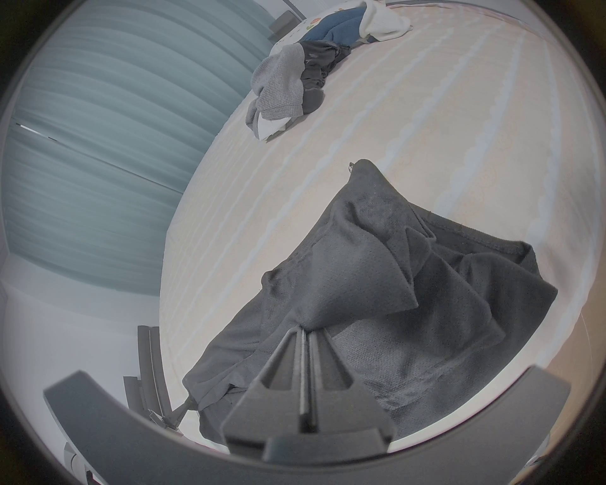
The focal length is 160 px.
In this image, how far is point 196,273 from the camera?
39.6 centimetres

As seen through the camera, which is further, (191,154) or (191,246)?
(191,154)

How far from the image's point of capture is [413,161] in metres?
0.132

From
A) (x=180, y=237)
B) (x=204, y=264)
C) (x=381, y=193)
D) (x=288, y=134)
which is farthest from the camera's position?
(x=180, y=237)

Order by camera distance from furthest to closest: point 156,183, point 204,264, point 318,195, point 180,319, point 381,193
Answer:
1. point 156,183
2. point 180,319
3. point 204,264
4. point 318,195
5. point 381,193

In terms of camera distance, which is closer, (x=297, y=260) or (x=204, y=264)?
(x=297, y=260)

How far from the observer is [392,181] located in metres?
0.142

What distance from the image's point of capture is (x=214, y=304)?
0.957 ft

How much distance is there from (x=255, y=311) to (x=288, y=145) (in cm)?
27.5

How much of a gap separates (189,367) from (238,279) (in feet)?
1.192

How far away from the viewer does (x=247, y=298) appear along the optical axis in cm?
22.8

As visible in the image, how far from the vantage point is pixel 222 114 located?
101.7cm

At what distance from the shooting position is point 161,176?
106.3 cm

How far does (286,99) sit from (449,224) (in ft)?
0.986

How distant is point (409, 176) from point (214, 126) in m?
1.501

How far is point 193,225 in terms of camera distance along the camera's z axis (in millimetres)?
527

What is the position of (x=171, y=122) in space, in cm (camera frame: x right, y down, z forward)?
(-100.4, -92.0, 85.3)

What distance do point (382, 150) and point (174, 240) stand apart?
3.400 feet

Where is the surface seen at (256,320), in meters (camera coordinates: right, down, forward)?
(-0.056, 0.094, 0.182)

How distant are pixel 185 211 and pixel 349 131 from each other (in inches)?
34.38

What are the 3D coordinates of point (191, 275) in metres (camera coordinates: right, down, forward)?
(-0.326, 0.098, 0.421)

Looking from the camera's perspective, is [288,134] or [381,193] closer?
[381,193]

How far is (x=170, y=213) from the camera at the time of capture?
1301 mm
